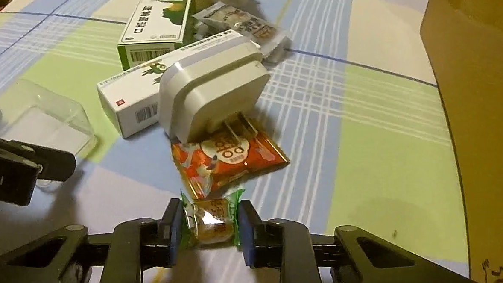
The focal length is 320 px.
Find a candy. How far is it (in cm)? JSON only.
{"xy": [237, 150], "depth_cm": 18.4}
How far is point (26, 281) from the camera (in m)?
0.057
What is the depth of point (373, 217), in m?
0.165
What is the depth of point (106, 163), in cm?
20.0
